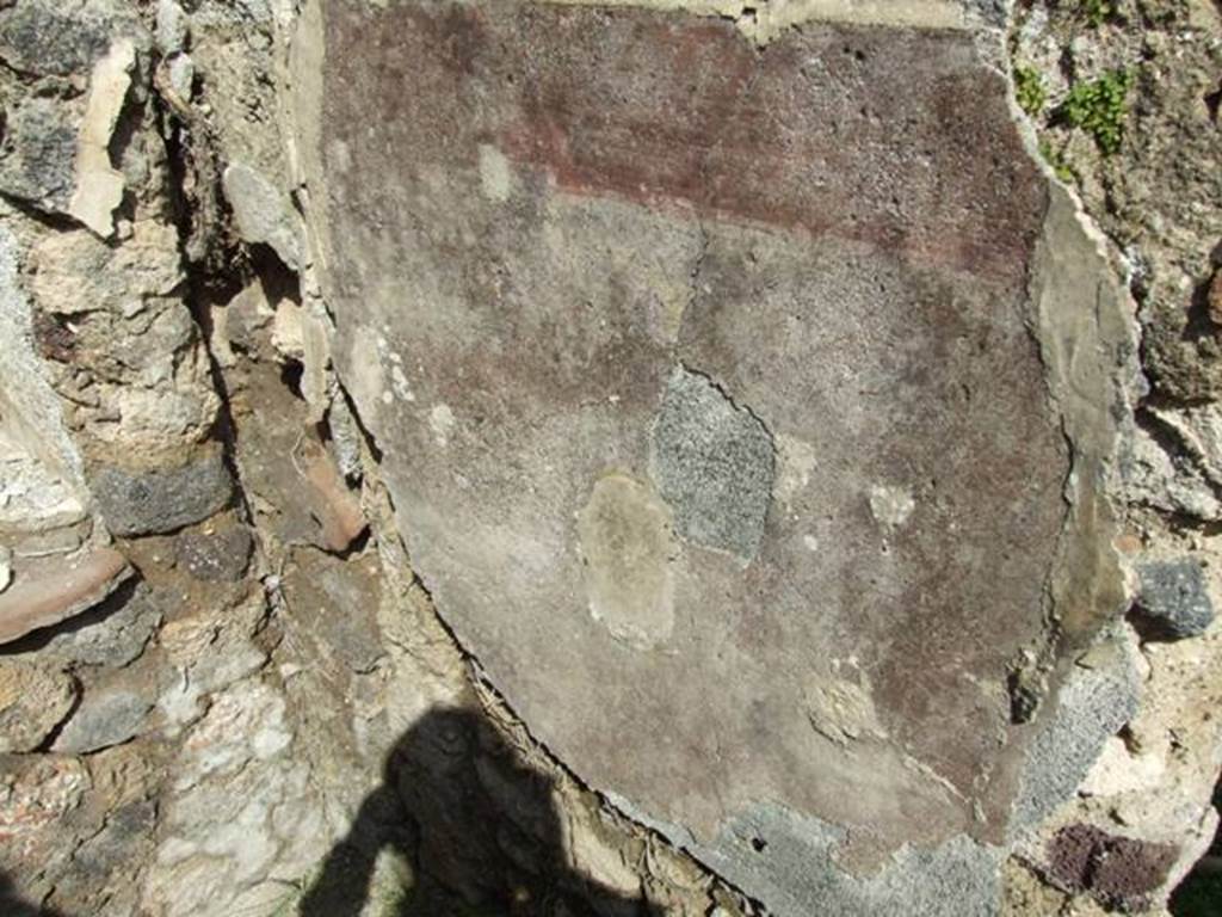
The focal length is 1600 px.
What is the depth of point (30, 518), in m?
2.21
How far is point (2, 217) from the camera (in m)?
1.99
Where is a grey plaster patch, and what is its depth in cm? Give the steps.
Pixel: (1078, 727)
Edges: (1017, 830), (1127, 638)
Size in pixels = √((1127 - 1017)² + (830 - 638)²) = 221 px
Actual size ≈ 22.1 cm
Distance from the camera = focal length × actual size / size in pixels = 1600 × 22.1 / 221 = 160.0 cm
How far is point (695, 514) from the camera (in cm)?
177.5
